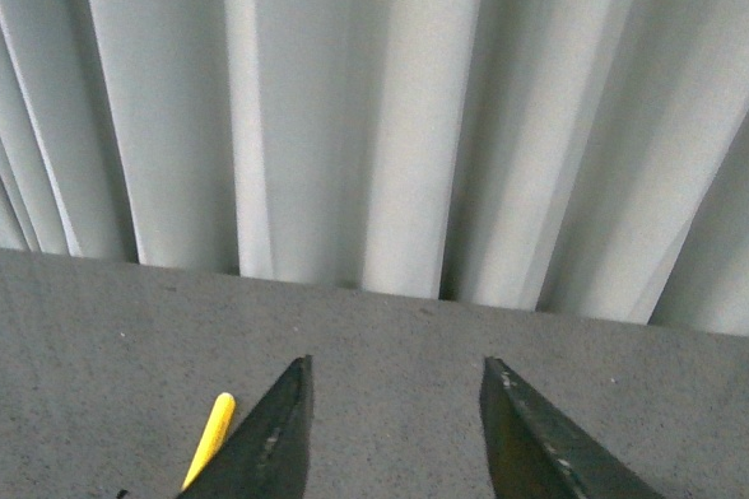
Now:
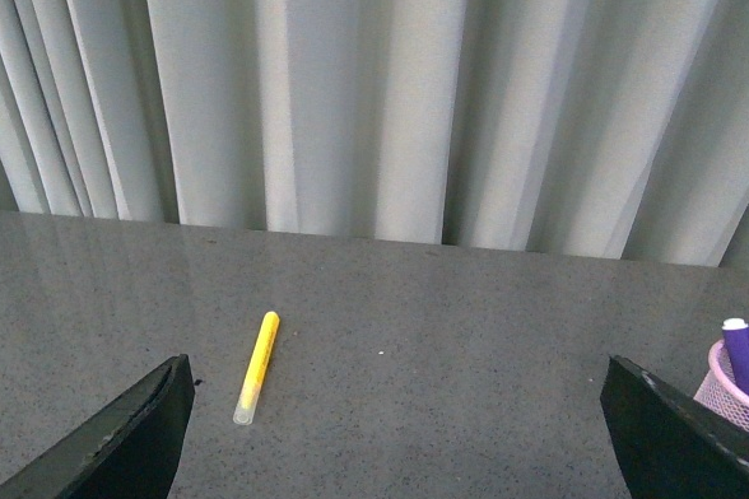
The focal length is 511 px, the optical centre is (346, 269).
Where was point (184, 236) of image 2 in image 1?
[139, 280]
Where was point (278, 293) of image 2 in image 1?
[239, 363]
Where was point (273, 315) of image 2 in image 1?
[227, 397]
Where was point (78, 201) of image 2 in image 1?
[22, 233]
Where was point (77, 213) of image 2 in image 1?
[21, 246]
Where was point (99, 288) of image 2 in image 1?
[27, 349]
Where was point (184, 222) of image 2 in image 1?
[143, 261]
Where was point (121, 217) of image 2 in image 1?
[72, 252]
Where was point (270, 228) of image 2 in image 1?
[242, 272]
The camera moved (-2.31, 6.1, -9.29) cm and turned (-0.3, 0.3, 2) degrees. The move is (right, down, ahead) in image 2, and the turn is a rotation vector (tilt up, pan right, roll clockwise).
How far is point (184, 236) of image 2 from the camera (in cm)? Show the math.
In image 1: (139, 280)
Lens distortion: small
Corrected for the turn = (139, 280) rotated by (0.3, -0.3, -2) degrees = (136, 285)
Disparity in y = 285 - 236 = 49 px
Pixels from centre = 285 - 269 = 16 px
Depth = (focal length · move down - pixels from centre · move ahead) / disparity = (511 · 6.1 - 16 · (-9.29)) / 49 = (3117.1 - (-148.64)) / 49 = 3265.74 / 49 = 66.6 cm
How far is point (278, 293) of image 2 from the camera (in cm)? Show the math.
In image 1: (239, 363)
Lens distortion: small
Corrected for the turn = (239, 363) rotated by (0.3, -0.3, -2) degrees = (240, 364)
Disparity in y = 364 - 293 = 71 px
Pixels from centre = 364 - 269 = 95 px
Depth = (focal length · move down - pixels from centre · move ahead) / disparity = (511 · 6.1 - 95 · (-9.29)) / 71 = (3117.1 - (-882.55)) / 71 = 3999.65 / 71 = 56.3 cm
